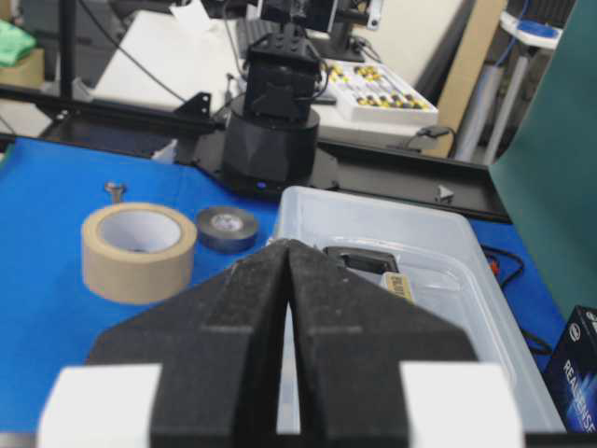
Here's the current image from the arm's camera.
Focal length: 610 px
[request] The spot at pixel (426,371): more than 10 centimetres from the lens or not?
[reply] no
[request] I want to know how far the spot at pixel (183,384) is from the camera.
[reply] roughly 7.8 centimetres
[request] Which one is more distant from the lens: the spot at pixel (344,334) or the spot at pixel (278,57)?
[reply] the spot at pixel (278,57)
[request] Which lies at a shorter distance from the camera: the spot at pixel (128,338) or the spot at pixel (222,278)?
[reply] the spot at pixel (128,338)
